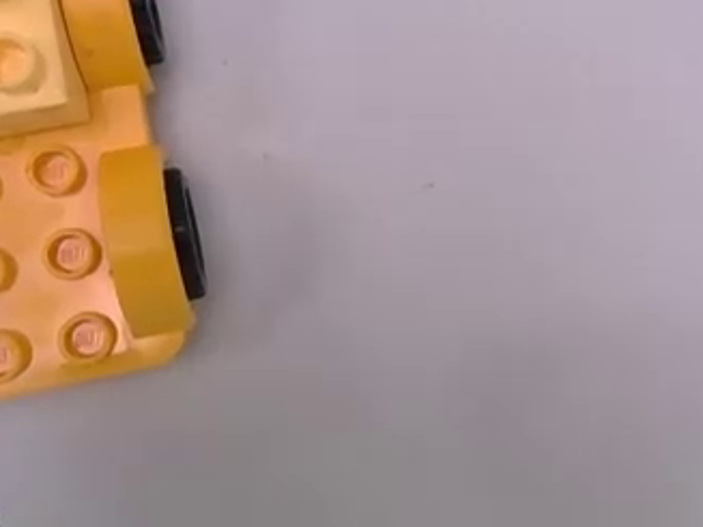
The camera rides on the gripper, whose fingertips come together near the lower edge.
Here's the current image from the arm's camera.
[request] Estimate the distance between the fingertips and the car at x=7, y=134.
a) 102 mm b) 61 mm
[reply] a
